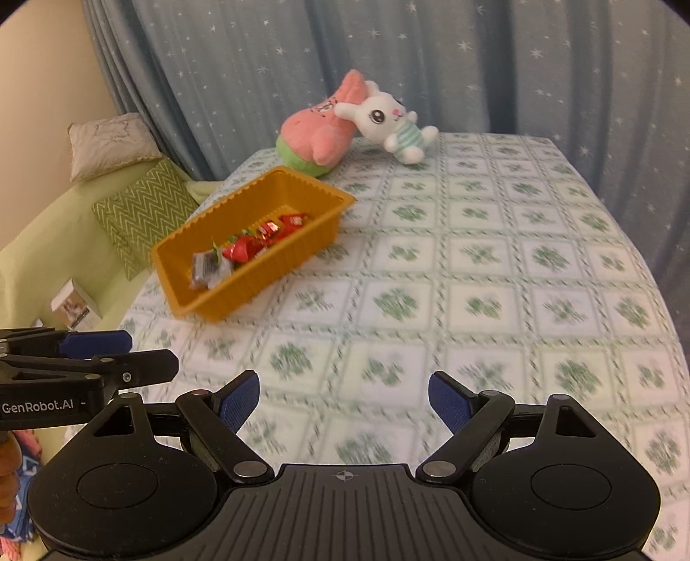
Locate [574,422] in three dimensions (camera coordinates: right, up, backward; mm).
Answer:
(64, -34, -68)

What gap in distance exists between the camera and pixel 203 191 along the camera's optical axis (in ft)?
4.003

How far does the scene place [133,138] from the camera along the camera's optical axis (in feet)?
3.530

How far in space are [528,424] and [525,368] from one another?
23.4cm

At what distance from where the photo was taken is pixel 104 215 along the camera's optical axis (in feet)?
3.321

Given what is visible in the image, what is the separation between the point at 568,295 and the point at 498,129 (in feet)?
1.895

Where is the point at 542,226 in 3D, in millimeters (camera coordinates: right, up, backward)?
(286, 104, -395)

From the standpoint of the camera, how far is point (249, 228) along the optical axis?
1.750 ft

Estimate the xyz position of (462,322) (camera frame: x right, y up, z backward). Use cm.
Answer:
(12.7, -2.5, -33.0)

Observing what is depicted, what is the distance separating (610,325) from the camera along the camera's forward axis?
273mm

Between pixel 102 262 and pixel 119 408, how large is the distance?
1410 millimetres

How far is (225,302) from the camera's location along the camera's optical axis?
384mm

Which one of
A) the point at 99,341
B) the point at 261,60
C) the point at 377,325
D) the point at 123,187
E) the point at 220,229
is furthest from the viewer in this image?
the point at 123,187

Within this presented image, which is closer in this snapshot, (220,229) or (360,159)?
(220,229)

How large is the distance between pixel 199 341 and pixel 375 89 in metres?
0.558

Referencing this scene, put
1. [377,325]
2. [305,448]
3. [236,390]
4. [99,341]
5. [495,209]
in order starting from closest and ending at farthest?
[236,390]
[99,341]
[305,448]
[377,325]
[495,209]

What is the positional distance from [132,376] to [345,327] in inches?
9.76

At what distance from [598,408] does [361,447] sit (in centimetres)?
23.2

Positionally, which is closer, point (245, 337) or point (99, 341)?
point (99, 341)

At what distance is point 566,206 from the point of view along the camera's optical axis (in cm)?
41.6

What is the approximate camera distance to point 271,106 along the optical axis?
924 millimetres

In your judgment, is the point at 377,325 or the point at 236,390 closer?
the point at 236,390

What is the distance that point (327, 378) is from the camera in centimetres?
31.9
